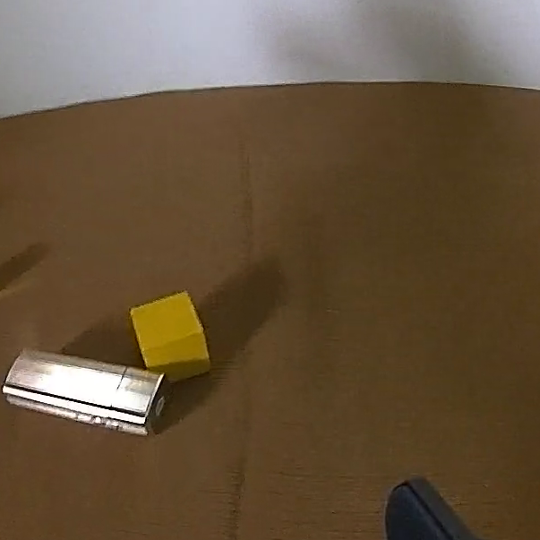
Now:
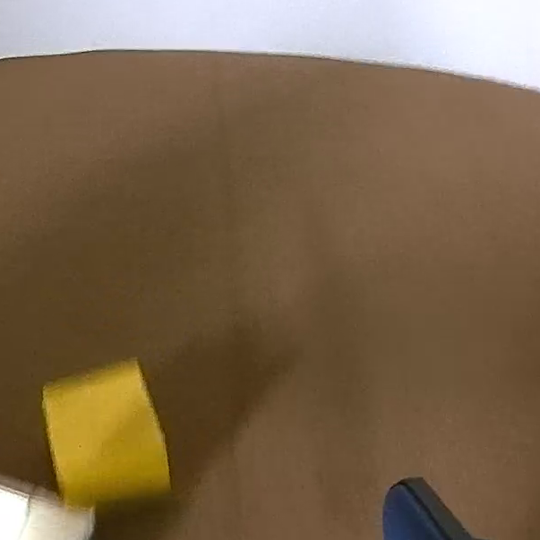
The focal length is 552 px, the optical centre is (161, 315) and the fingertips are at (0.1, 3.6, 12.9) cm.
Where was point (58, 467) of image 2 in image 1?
[142, 352]
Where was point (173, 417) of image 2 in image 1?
[212, 326]
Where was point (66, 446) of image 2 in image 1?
[145, 333]
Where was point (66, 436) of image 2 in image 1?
[145, 328]
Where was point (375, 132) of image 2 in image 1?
[366, 136]
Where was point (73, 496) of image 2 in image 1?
[151, 367]
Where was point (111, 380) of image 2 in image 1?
[170, 297]
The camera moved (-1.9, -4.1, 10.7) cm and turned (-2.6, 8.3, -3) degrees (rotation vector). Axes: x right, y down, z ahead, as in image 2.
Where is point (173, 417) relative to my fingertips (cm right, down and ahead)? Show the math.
Same point in image 1: (212, 326)
Lens distortion: small
With the camera's turn undone = (212, 326) rotated by (2.6, -8.3, 3) degrees = (132, 301)
Parallax in y = 301 − 417 = -116 px
Pixels from centre = 301 − 315 = -14 px
Depth = (focal length × move down − pixels from centre × move ahead) / parallax = (552 × (-4.1) − (-14) × 10.7) / (-116) = (-2263.2 − (-149.8)) / (-116) = -2113.4 / (-116) = 18.2 cm
Right of the camera = (x − centre x) × depth / focal length = (173 − 161) × 18.2 / 552 = 0.4 cm
Down from the camera = (y − centre y) × depth / focal length = (417 − 315) × 18.2 / 552 = 3.4 cm
From the fingertips = (right, down, depth) − fingertips = (0.4, 3.4, 18.2) − (0.1, 3.6, 12.9) = (0.3, -0.2, 5.3) cm
Between the fingers? no
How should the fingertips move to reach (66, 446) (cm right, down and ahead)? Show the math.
Same point in image 1: (145, 333)
Lens distortion: small
With the camera's turn undone = (145, 333) rotated by (2.6, -8.3, 3) degrees = (64, 305)
Parallax in y = 305 − 446 = -141 px
Pixels from centre = 305 − 315 = -10 px
Depth = (focal length × move down − pixels from centre × move ahead) / parallax = (552 × (-4.1) − (-10) × 10.7) / (-141) = (-2263.2 − (-107)) / (-141) = -2156.2 / (-141) = 15.3 cm
Right of the camera = (x − centre x) × depth / focal length = (66 − 161) × 15.3 / 552 = -2.6 cm
Down from the camera = (y − centre y) × depth / focal length = (446 − 315) × 15.3 / 552 = 3.6 cm
From the fingertips = (right, down, depth) − fingertips = (-2.6, 3.6, 15.3) − (0.1, 3.6, 12.9) = (-2.7, 0.0, 2.4) cm
Between the fingers? no
